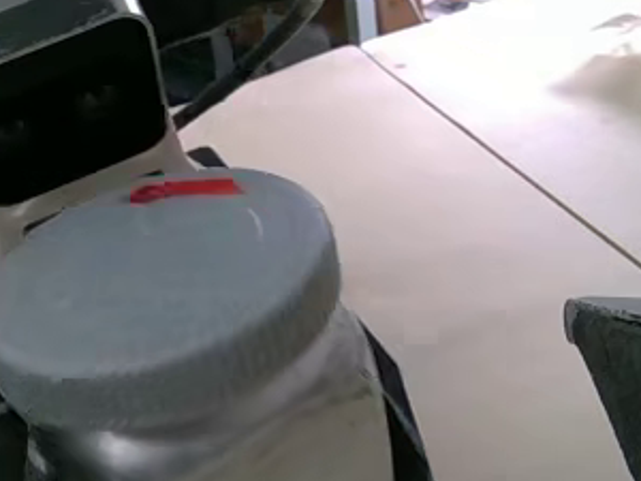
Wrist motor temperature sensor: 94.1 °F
Looking at this photo, is the lid at (159,296) or the point at (99,112) farther from where the picture was taken?
Answer: When the lid at (159,296) and the point at (99,112) are compared by camera distance, the farther is the point at (99,112).
Depth of the point at (184,212) from the viewer?
Answer: The distance from the camera to the point at (184,212) comes out to 0.110 m.
Depth to the point at (69,458), please.
Answer: The distance between the lens and the point at (69,458) is 0.090 m.
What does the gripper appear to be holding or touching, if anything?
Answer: It seems to be at a clear jar with a grey lid, though whether it is gripping it firmly can't be seen.
Depth estimate for the point at (7,3), please.
Answer: The camera sees the point at (7,3) at a depth of 0.141 m.
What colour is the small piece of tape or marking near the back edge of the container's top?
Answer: It is red.
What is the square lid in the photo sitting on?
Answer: The lid is round rather than square, and it sits on a clear container.
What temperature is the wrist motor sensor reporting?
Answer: The wrist motor sensor is reporting 94.1 °F.
